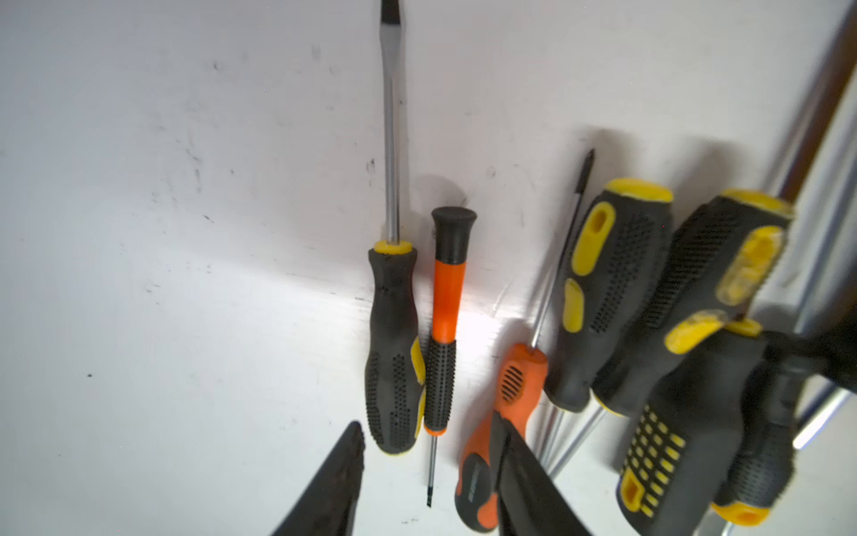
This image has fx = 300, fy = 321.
The screwdriver at (453, 218) — how much sideways and how much up or down to line up?
Move the gripper 0 inches to the right and 2 inches up.
what is distance of the screwdriver at (453, 218) to the camera
About 4 inches from the camera.
Lining up with the black-and-yellow handle at (614, 265) — what's the left/right and up/down move for the gripper?
Translate 2 inches to the right and 2 inches up.
